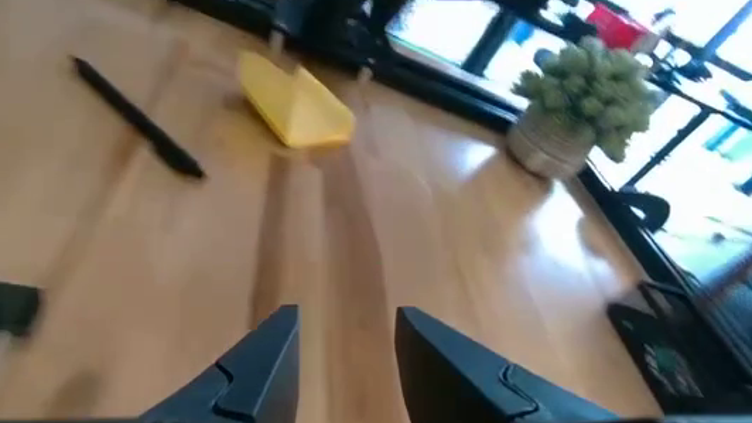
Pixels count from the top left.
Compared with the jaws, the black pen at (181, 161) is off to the left.
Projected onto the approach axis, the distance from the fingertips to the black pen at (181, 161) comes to 204 millimeters.
